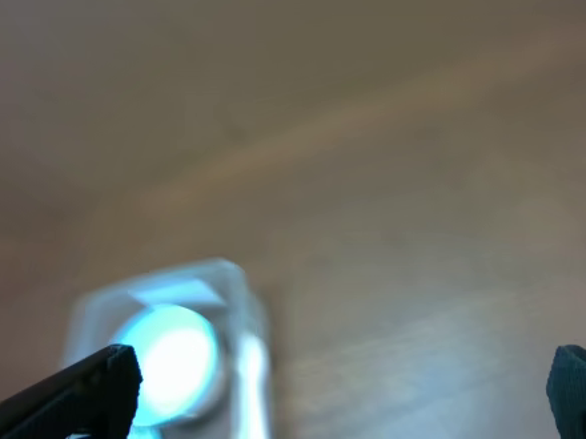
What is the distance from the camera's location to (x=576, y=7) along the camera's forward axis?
23.57 inches

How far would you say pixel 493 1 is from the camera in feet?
1.880

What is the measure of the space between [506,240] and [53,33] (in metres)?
0.575

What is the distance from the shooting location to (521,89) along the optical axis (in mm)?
576

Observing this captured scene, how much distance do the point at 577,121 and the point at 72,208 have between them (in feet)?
2.520

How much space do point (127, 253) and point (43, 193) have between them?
0.170 m

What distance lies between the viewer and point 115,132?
2.114ft

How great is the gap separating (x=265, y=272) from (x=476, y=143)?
328 millimetres

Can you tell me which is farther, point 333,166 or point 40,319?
point 40,319

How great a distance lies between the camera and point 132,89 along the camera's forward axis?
0.597 metres

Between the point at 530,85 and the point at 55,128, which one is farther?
the point at 55,128

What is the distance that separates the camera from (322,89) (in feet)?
2.115

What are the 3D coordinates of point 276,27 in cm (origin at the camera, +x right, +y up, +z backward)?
(-2.1, 24.9, -55.8)

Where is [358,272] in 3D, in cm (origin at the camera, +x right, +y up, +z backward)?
(8.0, -6.3, -51.8)

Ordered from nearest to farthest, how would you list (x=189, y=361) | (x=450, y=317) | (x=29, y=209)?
(x=450, y=317) < (x=189, y=361) < (x=29, y=209)

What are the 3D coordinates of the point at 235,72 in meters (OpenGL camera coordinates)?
(-0.078, 0.202, -0.601)

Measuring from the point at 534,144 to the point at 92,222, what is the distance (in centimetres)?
68.5

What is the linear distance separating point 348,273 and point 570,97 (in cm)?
38.1

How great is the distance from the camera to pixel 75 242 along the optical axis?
736mm

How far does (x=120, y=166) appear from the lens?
69.7 cm

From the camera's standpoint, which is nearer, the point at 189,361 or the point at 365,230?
the point at 189,361

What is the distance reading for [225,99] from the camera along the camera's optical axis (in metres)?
0.631

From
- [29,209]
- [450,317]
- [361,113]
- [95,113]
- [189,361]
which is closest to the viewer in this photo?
[450,317]
